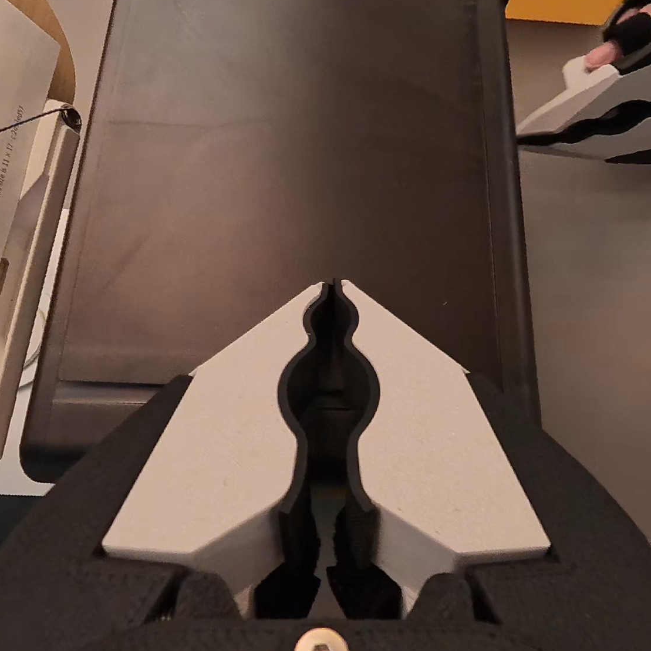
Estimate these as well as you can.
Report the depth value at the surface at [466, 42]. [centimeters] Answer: 18.6 cm.
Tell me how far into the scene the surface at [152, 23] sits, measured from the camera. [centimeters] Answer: 18.9 cm.
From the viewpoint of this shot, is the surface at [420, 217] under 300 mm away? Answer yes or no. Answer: Yes.
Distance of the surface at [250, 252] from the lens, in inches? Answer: 6.3 in.
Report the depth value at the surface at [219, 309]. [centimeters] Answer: 15.5 cm.
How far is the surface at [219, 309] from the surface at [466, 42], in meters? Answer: 0.143 m.
